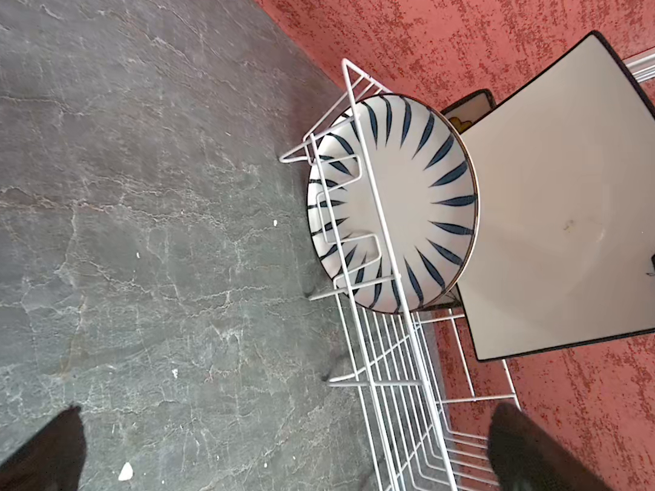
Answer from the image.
(1) Could you estimate how far the round streaked plate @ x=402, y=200 is from the fingertips of the gripper?
Solution: 32.2 cm
